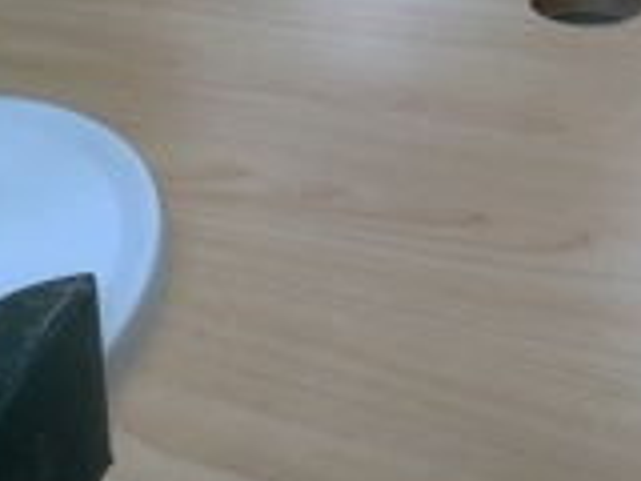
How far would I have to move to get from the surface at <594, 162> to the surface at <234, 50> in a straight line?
Roughly 16.3 centimetres.
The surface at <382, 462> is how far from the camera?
The surface at <382, 462> sits about 20.2 centimetres away.
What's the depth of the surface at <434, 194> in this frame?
28.3 centimetres or so.
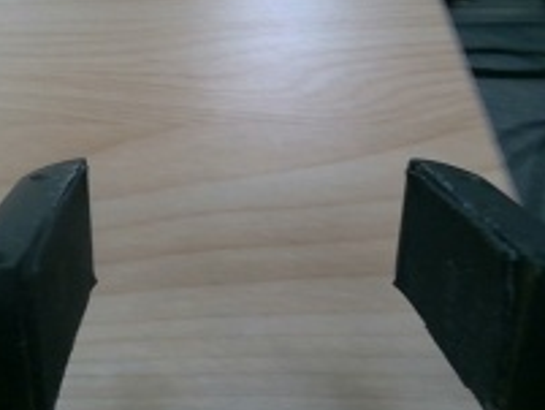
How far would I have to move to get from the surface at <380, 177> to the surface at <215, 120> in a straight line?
Roughly 5.0 centimetres.
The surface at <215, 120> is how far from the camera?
The surface at <215, 120> sits about 17.2 centimetres away.
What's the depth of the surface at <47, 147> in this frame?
16.3 centimetres or so.
